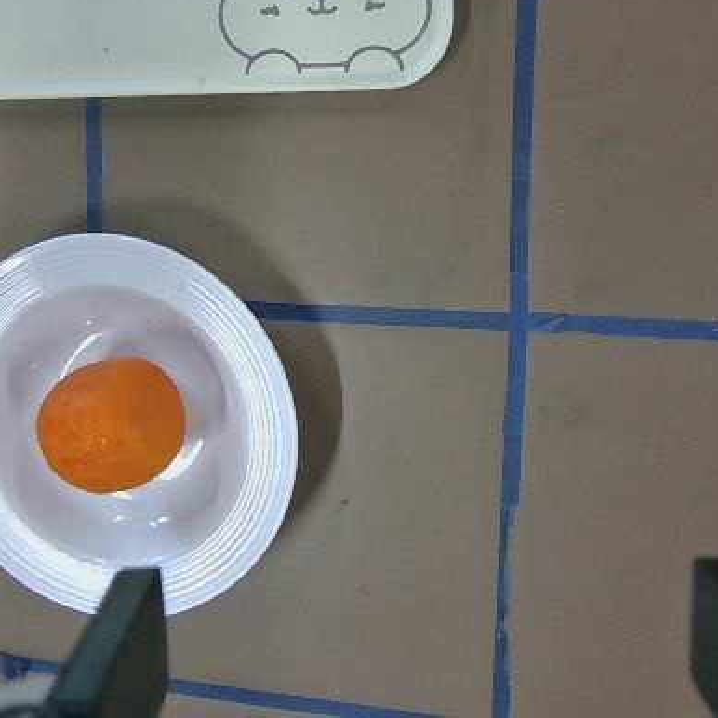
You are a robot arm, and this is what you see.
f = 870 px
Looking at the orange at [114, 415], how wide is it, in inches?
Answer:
The real width of the orange at [114, 415] is roughly 3.0 in.
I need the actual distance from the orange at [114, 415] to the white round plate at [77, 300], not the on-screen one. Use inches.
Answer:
In the real scene, the orange at [114, 415] and the white round plate at [77, 300] are separated by 3.1 in, point to point.
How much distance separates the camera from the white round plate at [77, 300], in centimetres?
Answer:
Relative to the camera, the white round plate at [77, 300] sits at a depth of 48.7 cm.
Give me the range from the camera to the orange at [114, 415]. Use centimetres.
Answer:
From the viewpoint of this photo, the orange at [114, 415] is 44.4 cm away.
